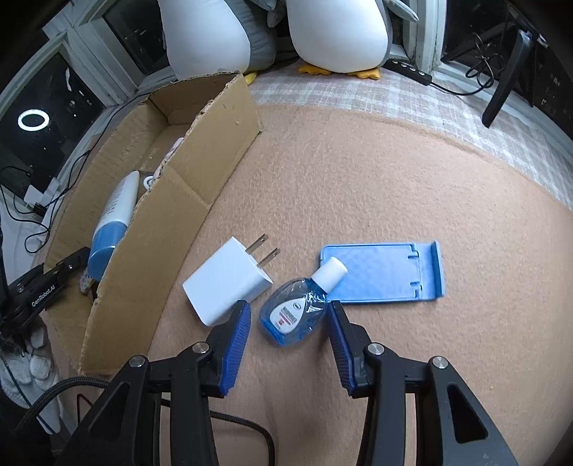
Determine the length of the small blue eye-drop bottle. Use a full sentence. Tip to tip, the small blue eye-drop bottle measures about 0.056 meters.
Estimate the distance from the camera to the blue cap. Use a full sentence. The blue cap appears at a camera distance of 0.121 meters.
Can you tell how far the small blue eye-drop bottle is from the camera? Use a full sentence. The small blue eye-drop bottle has a depth from the camera of 0.113 meters.
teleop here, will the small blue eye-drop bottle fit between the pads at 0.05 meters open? Yes.
